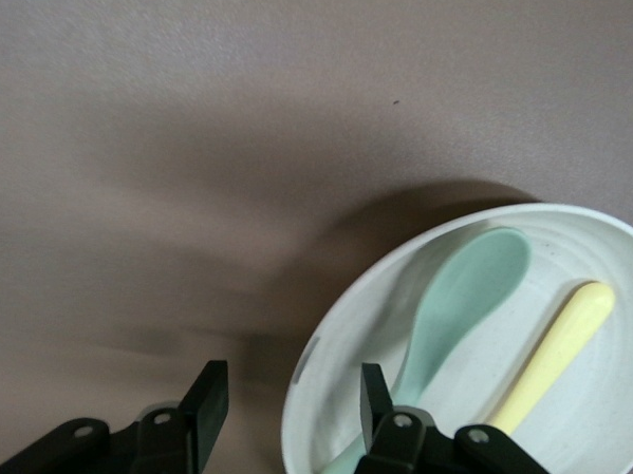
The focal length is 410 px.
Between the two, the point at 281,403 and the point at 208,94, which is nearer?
the point at 208,94

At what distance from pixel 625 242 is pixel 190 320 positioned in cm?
19.8

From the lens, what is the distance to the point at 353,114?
161mm

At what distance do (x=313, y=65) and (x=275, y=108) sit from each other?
0.021m

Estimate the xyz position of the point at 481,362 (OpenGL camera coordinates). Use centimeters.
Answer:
(8.5, -6.5, -20.8)

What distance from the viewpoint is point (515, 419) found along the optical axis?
213mm

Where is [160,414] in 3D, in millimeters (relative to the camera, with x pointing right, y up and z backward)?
(-45, -52, -118)

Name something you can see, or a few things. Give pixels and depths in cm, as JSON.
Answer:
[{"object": "spoon", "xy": [458, 299], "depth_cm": 17.6}, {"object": "fork", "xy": [556, 351], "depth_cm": 20.3}]

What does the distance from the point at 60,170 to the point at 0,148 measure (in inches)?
0.77

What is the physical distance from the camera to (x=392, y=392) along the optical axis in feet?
0.619

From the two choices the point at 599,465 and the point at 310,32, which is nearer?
the point at 310,32

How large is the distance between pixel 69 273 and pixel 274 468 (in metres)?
0.139

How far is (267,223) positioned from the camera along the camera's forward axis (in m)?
0.168

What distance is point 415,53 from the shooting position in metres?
0.158

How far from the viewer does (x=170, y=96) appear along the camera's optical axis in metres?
0.148

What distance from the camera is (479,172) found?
17.8 cm

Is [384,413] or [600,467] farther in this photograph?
[600,467]

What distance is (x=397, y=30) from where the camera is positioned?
0.506 ft
